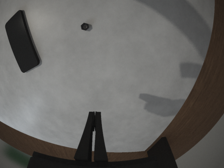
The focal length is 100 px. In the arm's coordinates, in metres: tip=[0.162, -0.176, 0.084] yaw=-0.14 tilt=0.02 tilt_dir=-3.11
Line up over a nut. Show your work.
Nut: at (83, 25)
Where the gripper would land: (99, 78)
Offset right in the picture ≈ -0.027 m
Offset up in the picture ≈ 0.108 m
Picture right, in the arm's axes = (cos(yaw), sin(yaw)) = (cos(-0.14), sin(-0.14)) = (0.990, -0.140)
Picture up, in the arm's axes = (-sin(yaw), cos(yaw)) = (0.140, 0.990)
Move = offset right · picture right + offset up · picture up = -0.027 · (0.990, -0.140) + 0.108 · (0.140, 0.990) = (-0.012, 0.111) m
Goal = tip + move = (0.162, -0.176) + (-0.012, 0.111) = (0.150, -0.065) m
Length of the move = √((-0.012)² + 0.111²) = 0.112 m
Lined up already (within 0.02 m)? 0.112 ≥ 0.02, so no
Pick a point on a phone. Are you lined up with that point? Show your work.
Phone: at (21, 42)
Where the gripper would land: (99, 78)
Offset right in the picture ≈ -0.173 m
Offset up in the picture ≈ 0.096 m
Picture right, in the arm's axes = (cos(yaw), sin(yaw)) = (cos(-0.14), sin(-0.14)) = (0.990, -0.140)
Picture up, in the arm's axes = (-sin(yaw), cos(yaw)) = (0.140, 0.990)
Move = offset right · picture right + offset up · picture up = -0.173 · (0.990, -0.140) + 0.096 · (0.140, 0.990) = (-0.158, 0.119) m
Goal = tip + move = (0.162, -0.176) + (-0.158, 0.119) = (0.004, -0.057) m
Length of the move = √((-0.158)² + 0.119²) = 0.198 m
Lined up (within 0.02 m)? 0.198 ≥ 0.02, so no
